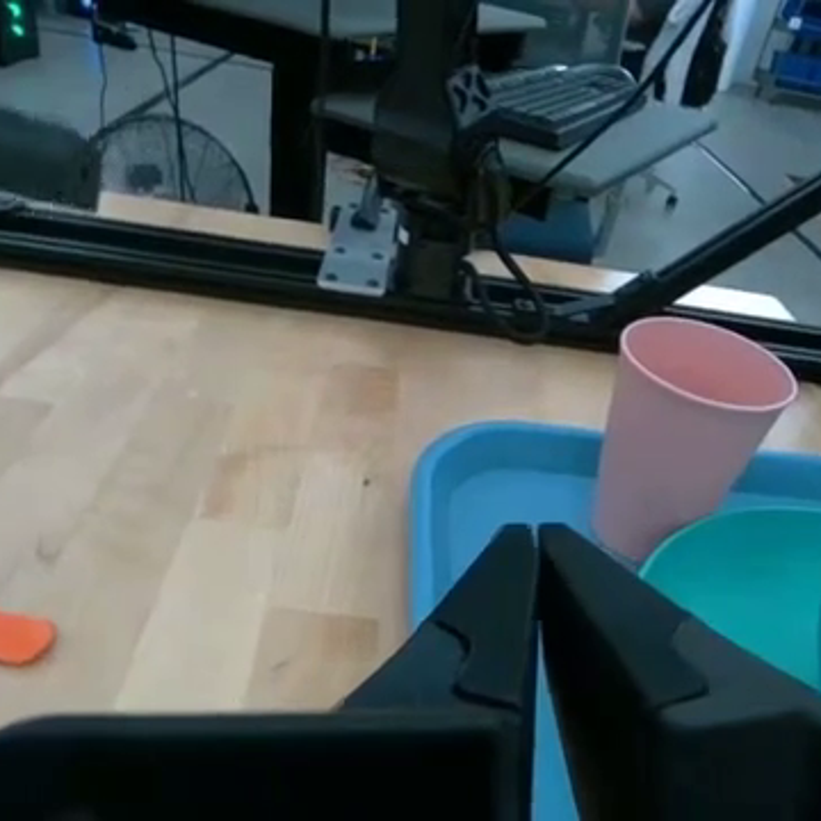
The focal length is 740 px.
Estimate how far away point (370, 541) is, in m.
0.362
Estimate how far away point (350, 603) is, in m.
0.328
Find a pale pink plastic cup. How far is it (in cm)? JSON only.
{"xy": [683, 445], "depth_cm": 33.2}
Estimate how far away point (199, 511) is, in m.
0.359
